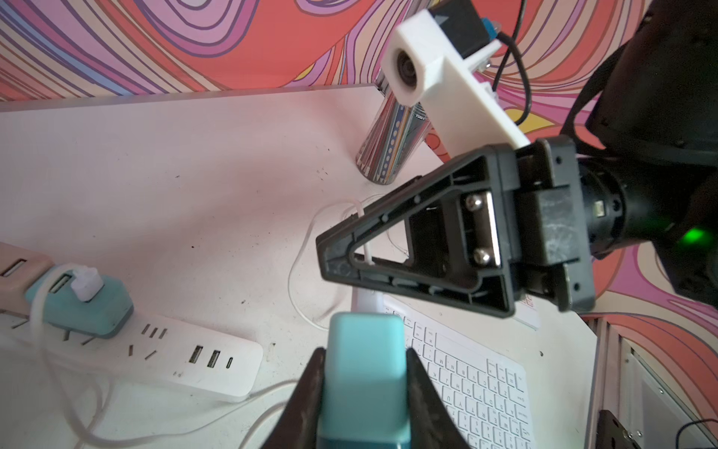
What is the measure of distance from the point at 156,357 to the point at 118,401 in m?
0.041

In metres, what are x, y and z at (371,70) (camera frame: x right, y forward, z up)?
(0.027, 0.648, 0.366)

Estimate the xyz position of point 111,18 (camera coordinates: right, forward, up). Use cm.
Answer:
(-29.4, 29.4, 22.4)

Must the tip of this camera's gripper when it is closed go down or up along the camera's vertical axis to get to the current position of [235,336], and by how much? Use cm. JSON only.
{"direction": "down", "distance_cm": 4.6}

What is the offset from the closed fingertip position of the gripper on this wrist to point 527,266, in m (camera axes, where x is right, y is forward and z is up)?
(0.077, 0.021, 0.031)

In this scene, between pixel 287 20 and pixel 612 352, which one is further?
pixel 612 352

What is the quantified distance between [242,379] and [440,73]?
25.6 cm

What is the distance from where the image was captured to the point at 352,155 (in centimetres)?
46.1

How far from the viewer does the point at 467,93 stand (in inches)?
5.37

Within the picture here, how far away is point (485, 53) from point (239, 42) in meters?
0.415

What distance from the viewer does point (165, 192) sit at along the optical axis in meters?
0.287

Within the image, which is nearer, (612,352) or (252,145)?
(252,145)

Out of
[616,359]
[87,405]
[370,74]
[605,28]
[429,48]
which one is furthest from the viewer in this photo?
[370,74]

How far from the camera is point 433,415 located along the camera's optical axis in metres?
0.063

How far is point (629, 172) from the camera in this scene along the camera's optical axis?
14.0cm

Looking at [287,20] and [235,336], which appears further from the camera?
[287,20]

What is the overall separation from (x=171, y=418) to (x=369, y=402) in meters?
0.215

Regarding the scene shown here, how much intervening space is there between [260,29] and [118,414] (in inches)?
18.95

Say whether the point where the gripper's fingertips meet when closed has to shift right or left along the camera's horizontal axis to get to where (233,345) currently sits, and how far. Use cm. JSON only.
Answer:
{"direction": "left", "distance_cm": 11.1}

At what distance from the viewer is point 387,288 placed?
116 mm

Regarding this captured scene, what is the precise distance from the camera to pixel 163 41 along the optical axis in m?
0.339

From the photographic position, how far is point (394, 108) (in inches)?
14.17

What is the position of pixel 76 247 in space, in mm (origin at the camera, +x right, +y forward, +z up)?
(-260, 228, -22)

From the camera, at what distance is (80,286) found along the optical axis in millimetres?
153

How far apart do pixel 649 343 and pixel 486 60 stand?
0.692 meters

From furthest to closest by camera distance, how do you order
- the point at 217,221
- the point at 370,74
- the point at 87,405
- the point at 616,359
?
the point at 370,74, the point at 616,359, the point at 217,221, the point at 87,405

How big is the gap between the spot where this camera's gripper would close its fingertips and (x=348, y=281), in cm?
3.2
